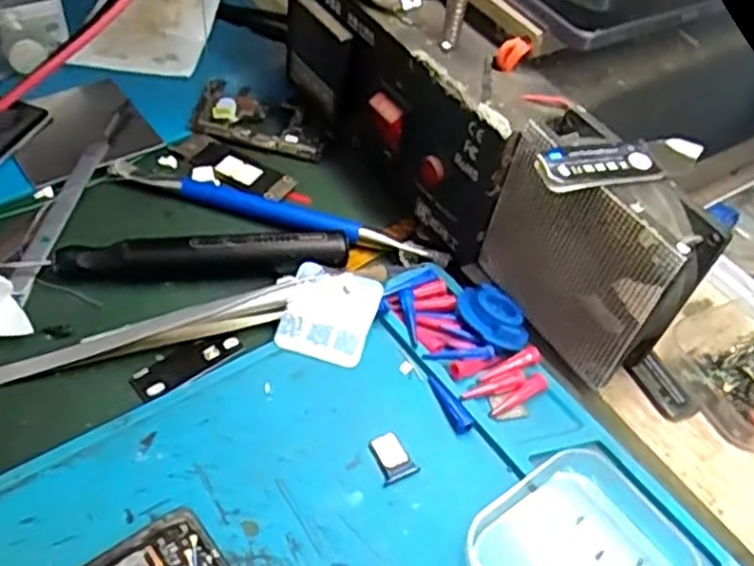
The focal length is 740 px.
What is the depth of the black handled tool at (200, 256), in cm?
31.9
